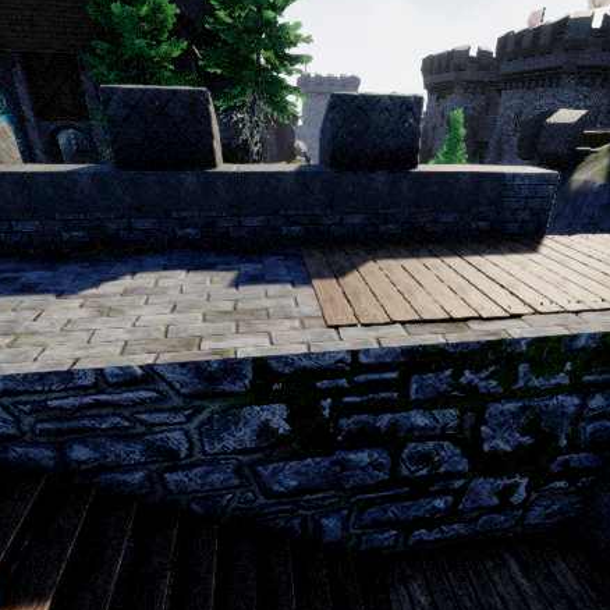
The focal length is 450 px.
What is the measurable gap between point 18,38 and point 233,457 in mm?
27124

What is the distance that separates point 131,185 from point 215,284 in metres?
2.14

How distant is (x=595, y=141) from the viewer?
84.1 feet

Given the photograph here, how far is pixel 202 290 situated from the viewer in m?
5.27

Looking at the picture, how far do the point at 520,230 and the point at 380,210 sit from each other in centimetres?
243

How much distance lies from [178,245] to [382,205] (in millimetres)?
3077

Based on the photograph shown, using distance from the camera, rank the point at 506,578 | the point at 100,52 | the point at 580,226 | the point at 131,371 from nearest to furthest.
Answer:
the point at 131,371 < the point at 506,578 < the point at 580,226 < the point at 100,52

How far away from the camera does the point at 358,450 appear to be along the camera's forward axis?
4240mm

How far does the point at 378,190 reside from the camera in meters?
6.84

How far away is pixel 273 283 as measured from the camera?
17.8 ft

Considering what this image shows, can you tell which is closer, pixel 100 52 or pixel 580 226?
pixel 580 226

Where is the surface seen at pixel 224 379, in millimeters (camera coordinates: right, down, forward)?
(-665, 644, 3788)

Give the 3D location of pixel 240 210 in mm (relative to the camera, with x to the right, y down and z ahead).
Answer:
(-902, -1310, 6762)

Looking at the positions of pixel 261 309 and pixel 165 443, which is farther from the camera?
pixel 261 309

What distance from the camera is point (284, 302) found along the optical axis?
4833mm

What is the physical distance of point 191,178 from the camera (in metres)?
6.55

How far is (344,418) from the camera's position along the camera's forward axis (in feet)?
13.4

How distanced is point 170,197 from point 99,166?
121 cm

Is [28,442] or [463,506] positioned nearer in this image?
[28,442]

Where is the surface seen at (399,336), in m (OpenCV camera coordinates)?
(0.88, 0.30, 4.06)

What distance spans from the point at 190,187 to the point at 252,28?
18277mm

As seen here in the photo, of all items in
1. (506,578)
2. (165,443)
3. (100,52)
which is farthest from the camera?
(100,52)

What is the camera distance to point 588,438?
454 centimetres
